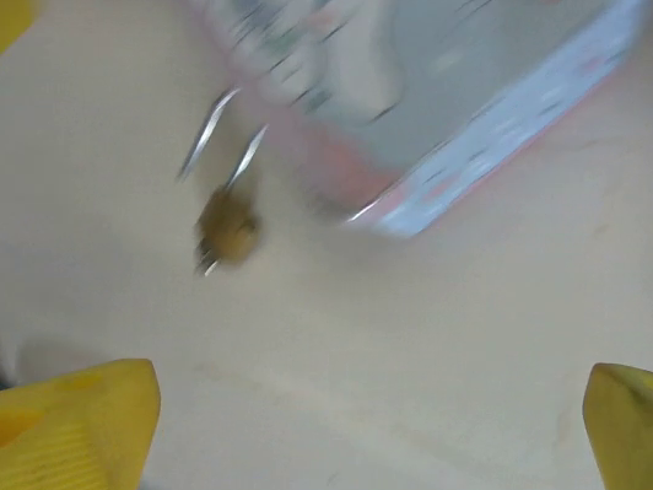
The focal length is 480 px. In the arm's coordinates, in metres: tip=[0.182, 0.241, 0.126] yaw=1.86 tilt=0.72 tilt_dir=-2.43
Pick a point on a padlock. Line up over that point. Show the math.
Padlock: at (230, 226)
Spot straight below the gripper: (463, 341)
Offset right in the picture ≈ -0.115 m
Offset up in the picture ≈ 0.053 m
Picture right, in the arm's axes = (cos(yaw), sin(yaw)) = (cos(1.86), sin(1.86)) = (-0.285, 0.958)
Picture up, in the arm's axes = (-sin(yaw), cos(yaw)) = (-0.958, -0.285)
Move = offset right × picture right + offset up × picture up = -0.115 × (-0.285, 0.958) + 0.053 × (-0.958, -0.285) = (-0.018, -0.125) m
Goal = tip + move = (0.182, 0.241) + (-0.018, -0.125) = (0.164, 0.116) m
Distance to move = √((-0.018)² + (-0.125)²) = 0.126 m
Lined up already (within 0.02 m)? 0.126 ≥ 0.02, so no
